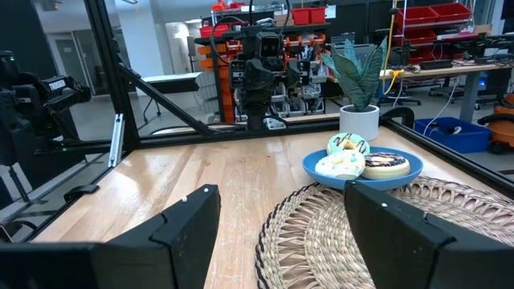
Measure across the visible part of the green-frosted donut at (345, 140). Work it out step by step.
True size ≈ 7.5 cm
Edge pixels: (328, 143), (368, 144)
Size in pixels = √((368 − 328)² + (144 − 143)²) = 40 px
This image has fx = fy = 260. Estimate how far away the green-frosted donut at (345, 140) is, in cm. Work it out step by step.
Depth = focal length × true size ÷ size in pixels = 260 × 7.5 ÷ 40 = 48.8 cm
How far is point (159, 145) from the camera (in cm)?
74.8
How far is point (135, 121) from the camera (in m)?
0.730
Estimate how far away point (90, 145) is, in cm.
76.9
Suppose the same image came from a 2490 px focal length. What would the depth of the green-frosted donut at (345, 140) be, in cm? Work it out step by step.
Depth = focal length × true size ÷ size in pixels = 2490 × 7.5 ÷ 40 = 466.9 cm
